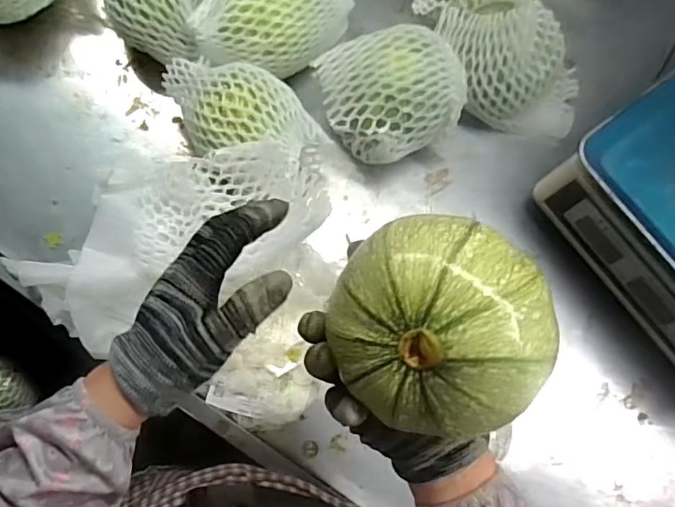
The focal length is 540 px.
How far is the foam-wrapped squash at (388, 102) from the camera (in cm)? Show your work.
Endpoints: (326, 119), (463, 66)
Physical size ≈ 14.9 cm
Apparent size = √((463 − 326)² + (119 − 66)²) = 147 px
Depth = focal length × physical size ÷ apparent size = 540 × 14.9 ÷ 147 = 54.7 cm
